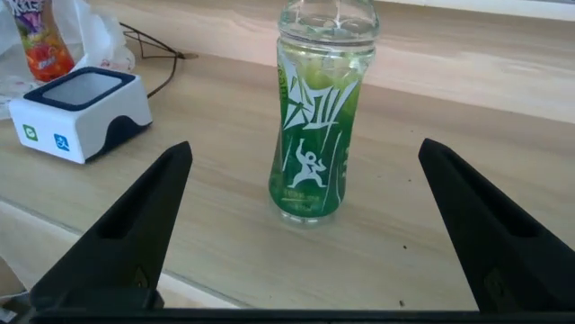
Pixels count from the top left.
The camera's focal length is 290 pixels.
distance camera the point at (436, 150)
About 113 millimetres.
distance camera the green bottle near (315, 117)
About 200 millimetres.
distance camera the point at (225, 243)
About 262 millimetres.
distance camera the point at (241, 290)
About 228 millimetres.
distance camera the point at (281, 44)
About 188 millimetres.
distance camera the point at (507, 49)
About 468 millimetres.
